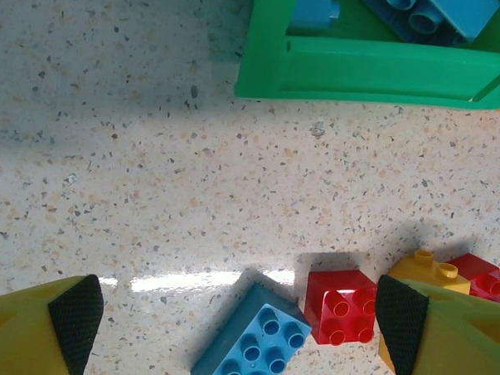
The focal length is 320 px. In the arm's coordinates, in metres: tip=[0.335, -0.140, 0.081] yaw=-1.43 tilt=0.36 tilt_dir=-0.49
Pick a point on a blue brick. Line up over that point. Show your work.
Blue brick: pixel (255, 342)
Going straight down, the gripper lands at: (208, 219)
Offset right in the picture: about 0.019 m
Offset up in the picture: about -0.057 m
Picture right, in the arm's axes = (cos(yaw), sin(yaw)) = (cos(-1.43), sin(-1.43)) = (0.140, -0.990)
Picture up, in the arm's axes = (-sin(yaw), cos(yaw)) = (0.990, 0.140)
Move = offset right * picture right + offset up * picture up = 0.019 * (0.140, -0.990) + (-0.057) * (0.990, 0.140) = (-0.054, -0.027) m
Target = tip + move = (0.335, -0.140) + (-0.054, -0.027) = (0.281, -0.167) m
Distance to move = sqrt((-0.054)^2 + (-0.027)^2) = 0.060 m
Already lined up (within 0.02 m)? 0.060 >= 0.02, so no
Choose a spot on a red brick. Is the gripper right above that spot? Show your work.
Red brick: pixel (342, 304)
Going straight down, the gripper lands at: (208, 219)
Offset right in the picture: about 0.064 m
Offset up in the picture: about -0.042 m
Picture right, in the arm's axes = (cos(yaw), sin(yaw)) = (cos(-1.43), sin(-1.43)) = (0.140, -0.990)
Picture up, in the arm's axes = (-sin(yaw), cos(yaw)) = (0.990, 0.140)
Move = offset right * picture right + offset up * picture up = 0.064 * (0.140, -0.990) + (-0.042) * (0.990, 0.140) = (-0.033, -0.069) m
Target = tip + move = (0.335, -0.140) + (-0.033, -0.069) = (0.302, -0.209) m
Distance to move = sqrt((-0.033)^2 + (-0.069)^2) = 0.076 m
Lined up (within 0.02 m)? 0.076 >= 0.02, so no
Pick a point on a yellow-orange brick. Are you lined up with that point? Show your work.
Yellow-orange brick: pixel (421, 267)
Going straight down, the gripper lands at: (208, 219)
Offset right in the picture: about 0.114 m
Offset up in the picture: about -0.030 m
Picture right, in the arm's axes = (cos(yaw), sin(yaw)) = (cos(-1.43), sin(-1.43)) = (0.140, -0.990)
Picture up, in the arm's axes = (-sin(yaw), cos(yaw)) = (0.990, 0.140)
Move = offset right * picture right + offset up * picture up = 0.114 * (0.140, -0.990) + (-0.030) * (0.990, 0.140) = (-0.014, -0.117) m
Target = tip + move = (0.335, -0.140) + (-0.014, -0.117) = (0.321, -0.257) m
Distance to move = sqrt((-0.014)^2 + (-0.117)^2) = 0.118 m
Lined up (within 0.02 m)? 0.118 >= 0.02, so no
